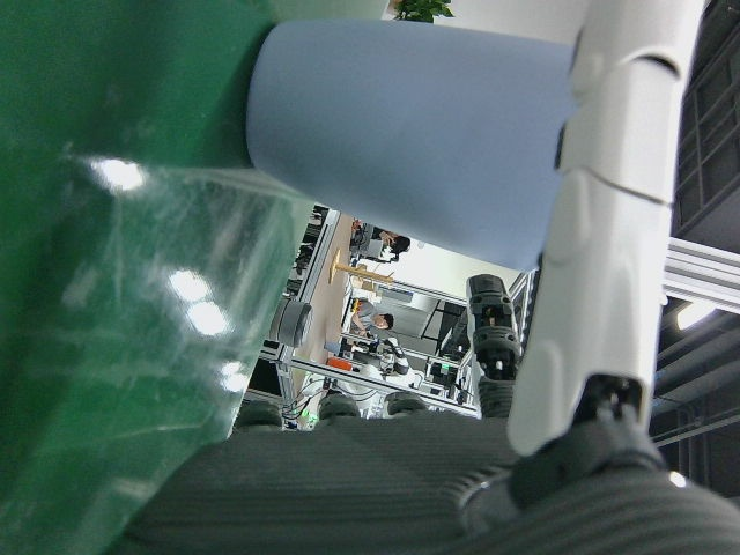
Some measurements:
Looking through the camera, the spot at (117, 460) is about 19.2 centimetres away.
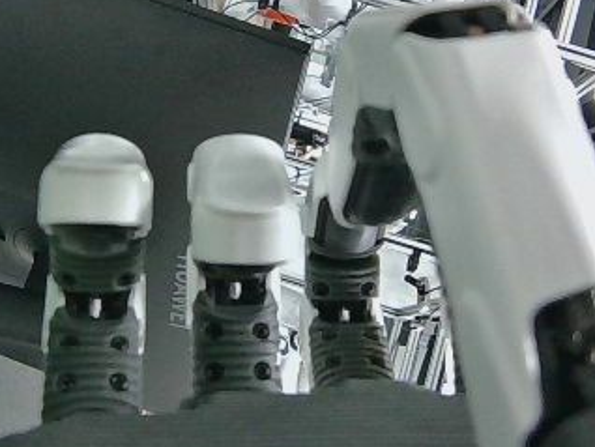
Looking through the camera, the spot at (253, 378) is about 18.6 centimetres away.
